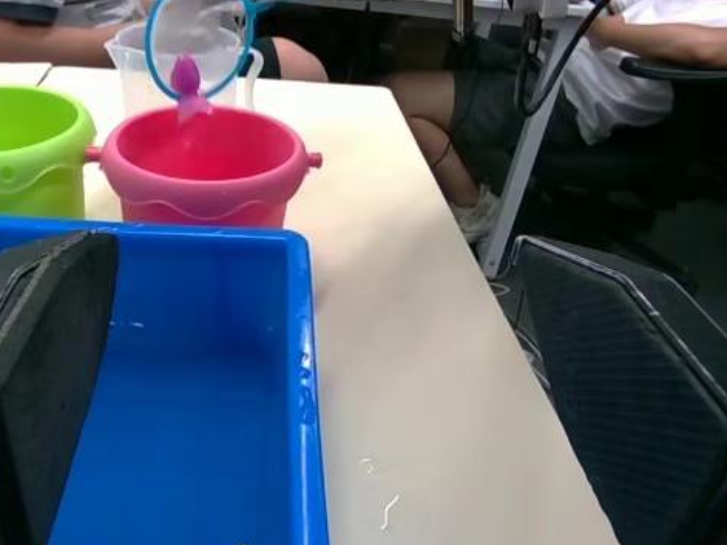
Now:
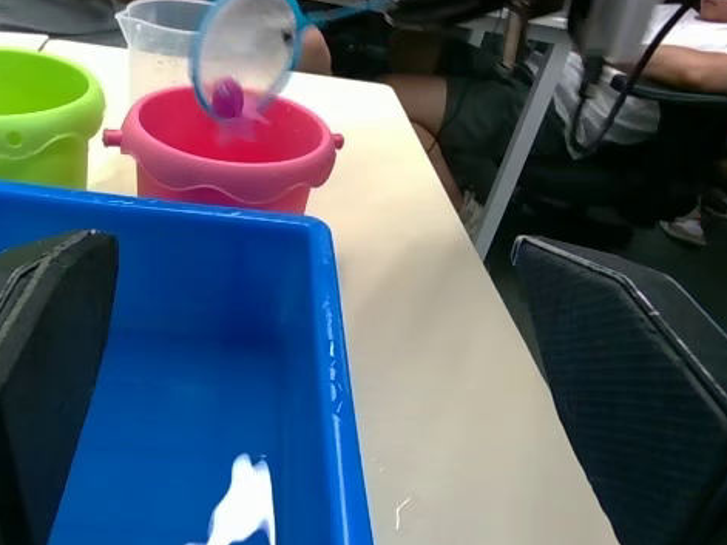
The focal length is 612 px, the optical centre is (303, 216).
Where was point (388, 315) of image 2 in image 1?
[382, 319]
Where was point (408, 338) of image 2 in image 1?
[401, 341]
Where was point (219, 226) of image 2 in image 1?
[202, 245]
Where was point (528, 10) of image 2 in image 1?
moved
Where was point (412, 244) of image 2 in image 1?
[408, 246]
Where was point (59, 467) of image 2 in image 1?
on the gripper
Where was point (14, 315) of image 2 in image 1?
on the gripper
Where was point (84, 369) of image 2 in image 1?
on the gripper
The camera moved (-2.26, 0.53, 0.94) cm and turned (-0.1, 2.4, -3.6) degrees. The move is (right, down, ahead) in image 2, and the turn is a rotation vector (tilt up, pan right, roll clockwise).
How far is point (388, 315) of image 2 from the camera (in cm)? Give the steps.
Match in image 1: (382, 319)
Lens distortion: small
Corrected for the turn = (382, 319) rotated by (0.1, -2.4, 3.6) degrees = (350, 321)
Shift in x = 350 − 388 = -38 px
Pixels from centre = 350 − 303 = 47 px
Depth = (focal length × move right − pixels from centre × move ahead) ÷ shift = (612 × (-2.26) − 47 × 0.94) ÷ (-38) = (-1383.12 − 44.18) ÷ (-38) = -1427.3 ÷ (-38) = 37.6 cm
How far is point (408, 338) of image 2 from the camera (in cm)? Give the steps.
Match in image 1: (401, 341)
Lens distortion: small
Corrected for the turn = (401, 341) rotated by (0.1, -2.4, 3.6) degrees = (367, 344)
Shift in x = 367 − 408 = -41 px
Pixels from centre = 367 − 303 = 64 px
Depth = (focal length × move right − pixels from centre × move ahead) ÷ shift = (612 × (-2.26) − 64 × 0.94) ÷ (-41) = (-1383.12 − 60.16) ÷ (-41) = -1443.28 ÷ (-41) = 35.2 cm
